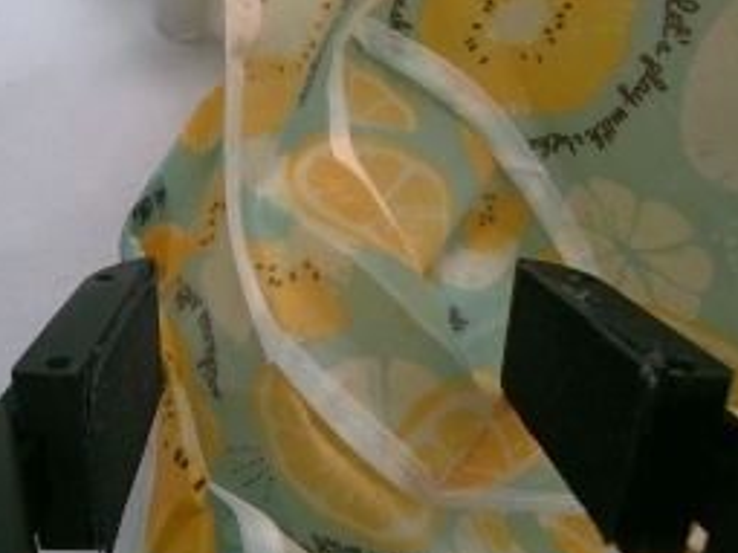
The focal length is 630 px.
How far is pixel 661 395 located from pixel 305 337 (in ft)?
0.18

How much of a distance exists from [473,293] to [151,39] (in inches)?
4.93

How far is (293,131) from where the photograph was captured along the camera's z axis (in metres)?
0.13

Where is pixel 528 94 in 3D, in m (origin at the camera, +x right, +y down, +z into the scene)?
(0.038, -0.044, 0.161)

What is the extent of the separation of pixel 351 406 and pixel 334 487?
0.01 metres

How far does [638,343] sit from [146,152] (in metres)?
0.14

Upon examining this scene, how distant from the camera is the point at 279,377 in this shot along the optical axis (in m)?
0.11

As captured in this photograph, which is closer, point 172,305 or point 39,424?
point 39,424

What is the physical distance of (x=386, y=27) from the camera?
0.15 meters

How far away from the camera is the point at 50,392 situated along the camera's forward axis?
0.07 meters

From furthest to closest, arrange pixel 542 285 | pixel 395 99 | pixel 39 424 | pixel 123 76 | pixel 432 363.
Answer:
pixel 123 76
pixel 395 99
pixel 432 363
pixel 542 285
pixel 39 424

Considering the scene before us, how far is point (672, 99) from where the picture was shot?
13.9cm

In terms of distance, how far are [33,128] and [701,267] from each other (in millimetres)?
170

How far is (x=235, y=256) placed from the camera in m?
0.12

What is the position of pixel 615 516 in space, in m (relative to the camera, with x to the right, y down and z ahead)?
(0.029, 0.029, 0.080)

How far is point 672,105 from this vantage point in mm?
139

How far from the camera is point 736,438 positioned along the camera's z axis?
7.5 centimetres

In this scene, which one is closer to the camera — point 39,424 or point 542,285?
point 39,424

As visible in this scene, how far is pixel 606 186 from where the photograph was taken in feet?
0.53

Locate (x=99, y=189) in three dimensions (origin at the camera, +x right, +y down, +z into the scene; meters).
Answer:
(-0.074, -0.024, 0.163)

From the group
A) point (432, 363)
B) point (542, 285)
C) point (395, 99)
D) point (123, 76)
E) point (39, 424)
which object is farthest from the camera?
point (123, 76)

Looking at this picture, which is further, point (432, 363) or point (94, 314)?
point (432, 363)

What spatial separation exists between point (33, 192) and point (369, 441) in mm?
112
